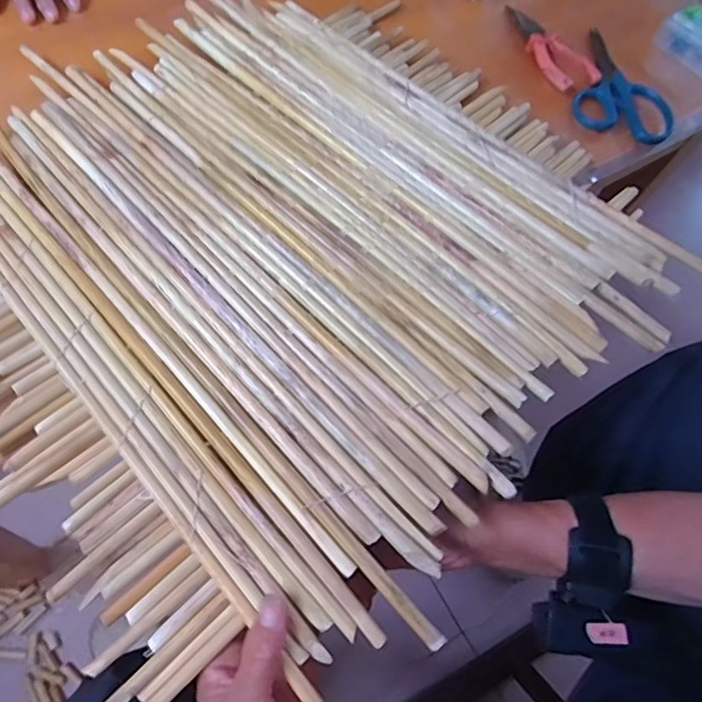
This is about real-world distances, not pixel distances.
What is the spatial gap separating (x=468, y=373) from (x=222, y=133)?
0.303 meters

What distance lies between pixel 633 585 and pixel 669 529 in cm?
4.5

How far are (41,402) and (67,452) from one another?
1.66 inches

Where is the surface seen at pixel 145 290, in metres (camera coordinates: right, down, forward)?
(-0.157, -0.047, 0.393)

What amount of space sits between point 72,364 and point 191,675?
0.210m

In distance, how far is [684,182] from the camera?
0.951 meters

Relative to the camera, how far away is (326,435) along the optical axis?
1.200 ft

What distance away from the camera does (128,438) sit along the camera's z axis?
0.348 metres

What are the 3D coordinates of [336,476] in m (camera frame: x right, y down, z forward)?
(-0.011, 0.081, 0.356)

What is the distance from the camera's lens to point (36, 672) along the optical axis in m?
0.648

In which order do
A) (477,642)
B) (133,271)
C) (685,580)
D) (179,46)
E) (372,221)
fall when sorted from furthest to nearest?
(477,642), (179,46), (372,221), (133,271), (685,580)

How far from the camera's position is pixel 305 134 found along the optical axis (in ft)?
1.578

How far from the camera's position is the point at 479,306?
0.426 meters

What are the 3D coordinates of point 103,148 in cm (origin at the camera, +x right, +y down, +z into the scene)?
(-21.5, -17.6, 43.8)

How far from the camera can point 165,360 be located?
37.5cm

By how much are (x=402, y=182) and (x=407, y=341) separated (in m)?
0.152

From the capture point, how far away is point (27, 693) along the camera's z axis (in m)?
0.639

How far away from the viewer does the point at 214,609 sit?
1.049 feet

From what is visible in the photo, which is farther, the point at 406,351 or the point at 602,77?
the point at 602,77

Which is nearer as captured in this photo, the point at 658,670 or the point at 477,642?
the point at 658,670

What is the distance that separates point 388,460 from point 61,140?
376 millimetres

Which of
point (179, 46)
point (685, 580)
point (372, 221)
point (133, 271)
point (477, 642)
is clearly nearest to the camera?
point (685, 580)
